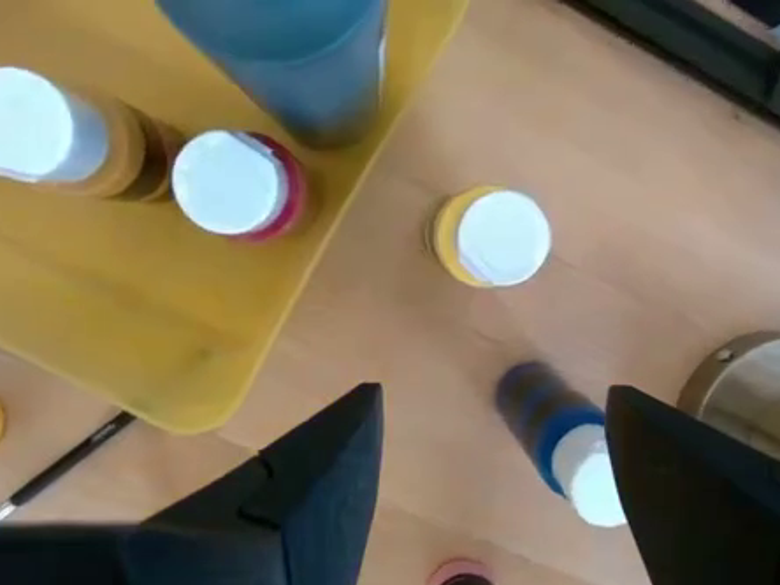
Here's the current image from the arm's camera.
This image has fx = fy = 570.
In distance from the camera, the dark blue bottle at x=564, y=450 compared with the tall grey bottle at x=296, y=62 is farther.
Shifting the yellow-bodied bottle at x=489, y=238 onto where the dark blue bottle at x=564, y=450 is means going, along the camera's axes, 2.7 centimeters to the right, 6.7 centimeters down and 3.0 centimeters forward.
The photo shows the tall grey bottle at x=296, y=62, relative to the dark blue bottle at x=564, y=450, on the left.
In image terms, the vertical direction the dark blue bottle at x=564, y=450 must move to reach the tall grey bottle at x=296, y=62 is up.
